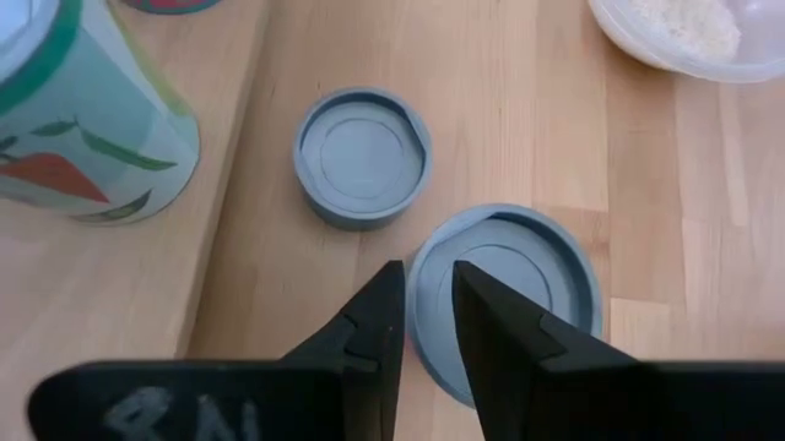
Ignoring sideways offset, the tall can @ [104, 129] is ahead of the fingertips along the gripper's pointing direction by 0.7 cm.
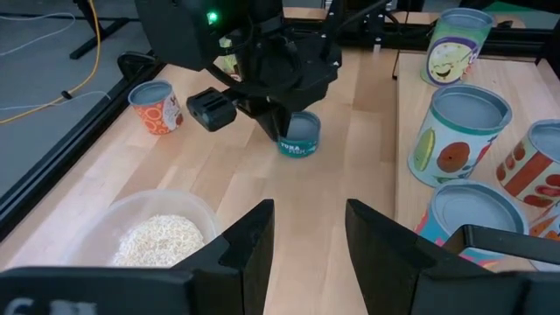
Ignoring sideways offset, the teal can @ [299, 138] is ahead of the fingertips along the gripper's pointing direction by 26.9 cm.
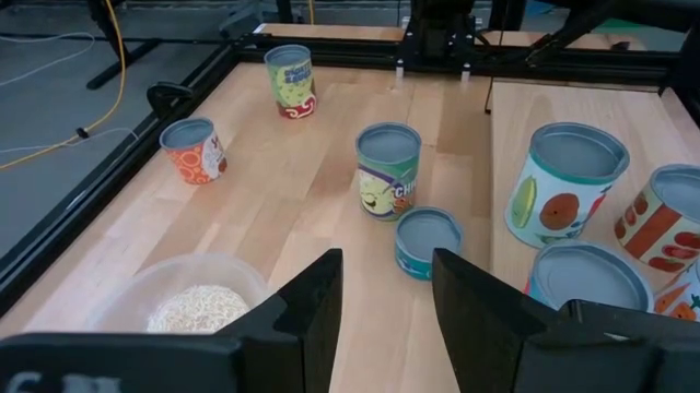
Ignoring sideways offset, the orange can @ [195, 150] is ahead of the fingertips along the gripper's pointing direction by 31.1 cm.
